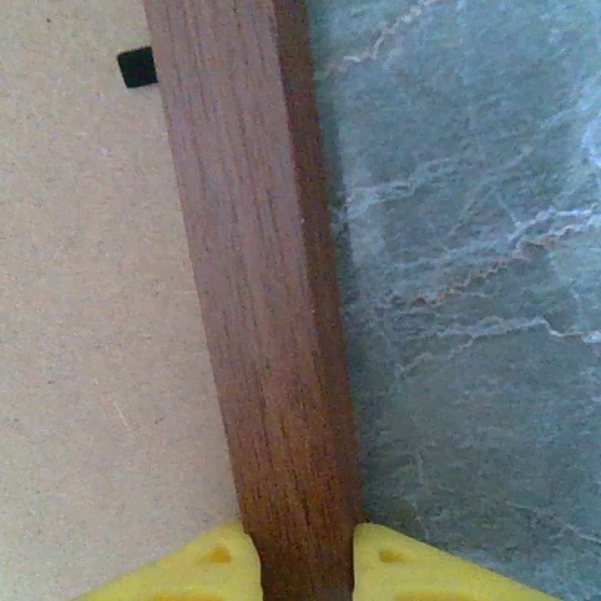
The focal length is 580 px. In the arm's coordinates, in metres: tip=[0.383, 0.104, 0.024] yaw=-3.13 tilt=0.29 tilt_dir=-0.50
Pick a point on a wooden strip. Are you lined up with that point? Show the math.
Wooden strip: at (229, 45)
Going straight down, the gripper lands at: (315, 553)
Error right in the image ~ -0.008 m
Error up in the image ~ 0.074 m
Image right, in the arm's axes = (cos(yaw), sin(yaw)) = (cos(-3.13), sin(-3.13)) = (-1.000, -0.012)
Image up, in the arm's axes = (-sin(yaw), cos(yaw)) = (0.012, -1.000)
Move = error right * image right + error up * image up = -0.008 * (-1.000, -0.012) + 0.074 * (0.012, -1.000) = (0.009, -0.074) m
New position = tip + move = (0.383, 0.104) + (0.009, -0.074) = (0.392, 0.030) m
Distance to move = sqrt(0.009**2 + (-0.074)**2) = 0.075 m
Lined up (within 0.02 m)? 0.075 >= 0.02, so no
